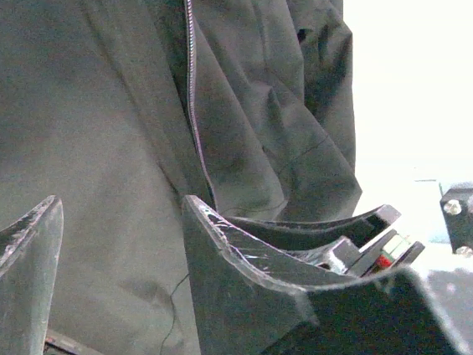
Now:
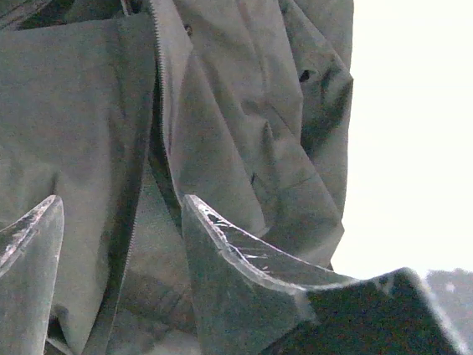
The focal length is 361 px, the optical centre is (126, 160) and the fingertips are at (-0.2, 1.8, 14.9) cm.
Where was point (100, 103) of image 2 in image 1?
[111, 81]
